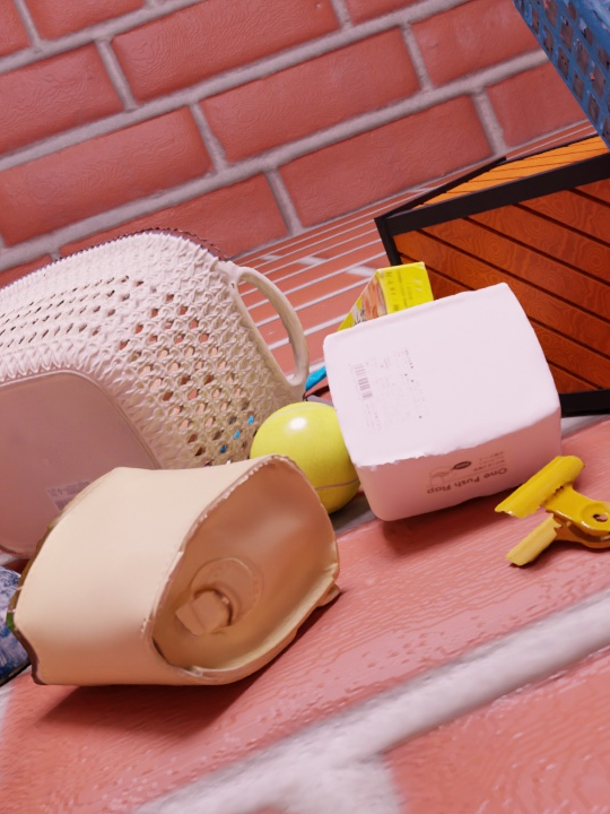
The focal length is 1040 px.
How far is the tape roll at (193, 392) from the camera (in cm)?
83.9
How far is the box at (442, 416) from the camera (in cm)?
54.8
